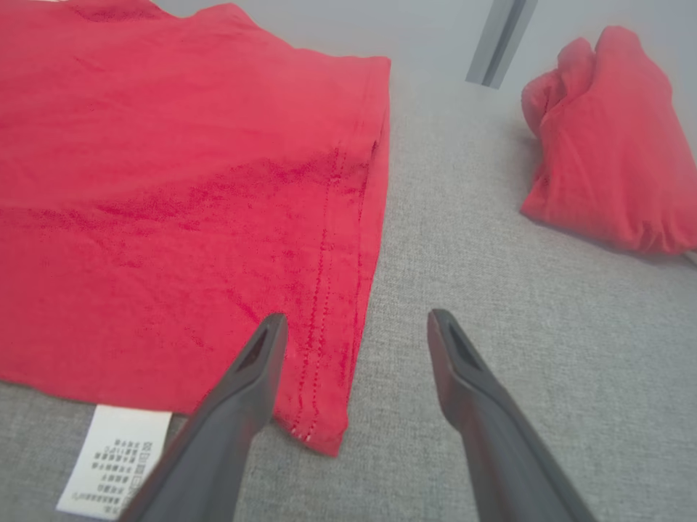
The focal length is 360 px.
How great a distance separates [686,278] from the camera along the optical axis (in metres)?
0.204

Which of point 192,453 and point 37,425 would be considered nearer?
point 192,453

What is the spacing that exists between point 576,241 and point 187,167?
0.210 m

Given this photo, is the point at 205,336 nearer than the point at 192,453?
No

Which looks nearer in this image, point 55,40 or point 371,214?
point 371,214

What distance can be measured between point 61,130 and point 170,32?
14.0 cm

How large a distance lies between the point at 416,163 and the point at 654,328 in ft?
0.505

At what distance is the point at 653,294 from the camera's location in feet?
0.616

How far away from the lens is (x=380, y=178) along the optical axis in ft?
0.651

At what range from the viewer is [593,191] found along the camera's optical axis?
19.5 centimetres

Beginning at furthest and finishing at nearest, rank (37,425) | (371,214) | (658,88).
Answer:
1. (658,88)
2. (371,214)
3. (37,425)

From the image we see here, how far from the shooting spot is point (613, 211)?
194 mm

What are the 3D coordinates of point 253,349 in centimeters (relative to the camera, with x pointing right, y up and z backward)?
(-2.4, -2.2, -8.8)

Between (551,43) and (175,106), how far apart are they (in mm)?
632

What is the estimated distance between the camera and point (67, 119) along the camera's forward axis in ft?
0.611

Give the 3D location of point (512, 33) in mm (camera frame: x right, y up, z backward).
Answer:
(262, 365, -594)

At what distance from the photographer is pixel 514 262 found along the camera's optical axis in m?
0.182

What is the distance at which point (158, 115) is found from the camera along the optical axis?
0.659 ft

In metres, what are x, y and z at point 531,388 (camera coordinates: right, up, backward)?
(0.073, -0.051, -0.139)

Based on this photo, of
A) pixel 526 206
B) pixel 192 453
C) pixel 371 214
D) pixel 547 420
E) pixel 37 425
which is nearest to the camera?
pixel 192 453

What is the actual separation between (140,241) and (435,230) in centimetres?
13.4

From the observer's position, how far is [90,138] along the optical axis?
0.591 feet

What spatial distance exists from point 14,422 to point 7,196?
0.320ft
